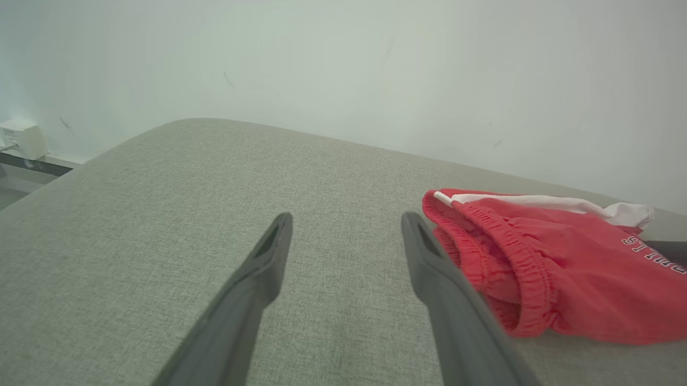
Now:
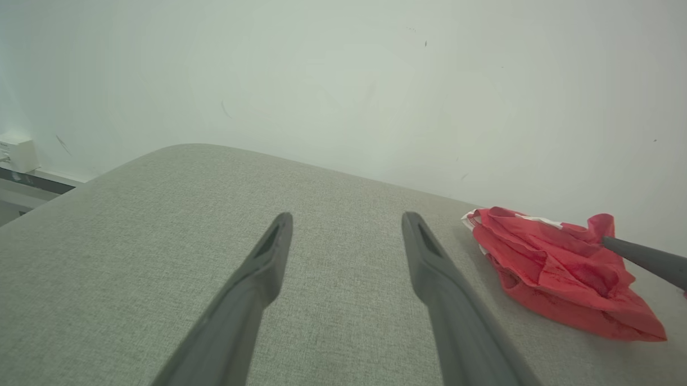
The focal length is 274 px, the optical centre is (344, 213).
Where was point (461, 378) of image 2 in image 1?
on the gripper
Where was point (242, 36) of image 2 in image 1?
out of view
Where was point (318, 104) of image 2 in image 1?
[331, 66]
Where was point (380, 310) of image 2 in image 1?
[419, 317]
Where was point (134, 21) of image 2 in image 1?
out of view
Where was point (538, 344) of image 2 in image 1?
[618, 354]
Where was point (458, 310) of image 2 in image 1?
on the gripper
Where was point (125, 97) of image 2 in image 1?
[122, 71]
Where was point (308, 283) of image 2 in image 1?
[328, 284]
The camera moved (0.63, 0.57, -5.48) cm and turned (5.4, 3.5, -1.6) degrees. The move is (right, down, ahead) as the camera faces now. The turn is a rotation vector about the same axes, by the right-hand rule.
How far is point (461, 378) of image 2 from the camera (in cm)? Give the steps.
Match in image 1: it moves with the camera, so can't triangulate
Estimated depth ≈ 5.8 cm
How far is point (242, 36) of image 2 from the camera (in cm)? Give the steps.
Match in image 1: out of view, so can't triangulate
Estimated depth ≈ 55.0 cm
